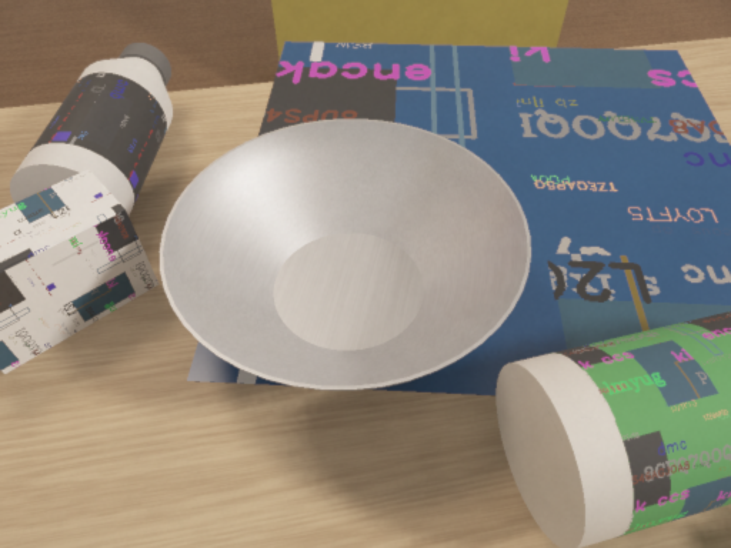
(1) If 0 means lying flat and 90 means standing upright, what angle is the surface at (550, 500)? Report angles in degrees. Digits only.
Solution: 90
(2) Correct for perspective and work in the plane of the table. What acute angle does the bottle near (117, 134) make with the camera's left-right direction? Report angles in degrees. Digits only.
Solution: 87
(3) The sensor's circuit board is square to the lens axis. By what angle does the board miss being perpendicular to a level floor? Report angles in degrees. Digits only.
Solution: 50
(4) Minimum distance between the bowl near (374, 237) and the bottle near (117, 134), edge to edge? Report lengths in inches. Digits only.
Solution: 1.6
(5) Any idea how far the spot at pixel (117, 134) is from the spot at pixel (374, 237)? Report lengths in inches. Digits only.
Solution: 5.3
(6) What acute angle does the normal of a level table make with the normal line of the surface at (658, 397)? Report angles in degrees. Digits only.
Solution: 7
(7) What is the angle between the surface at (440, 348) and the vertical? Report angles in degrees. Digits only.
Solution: 45
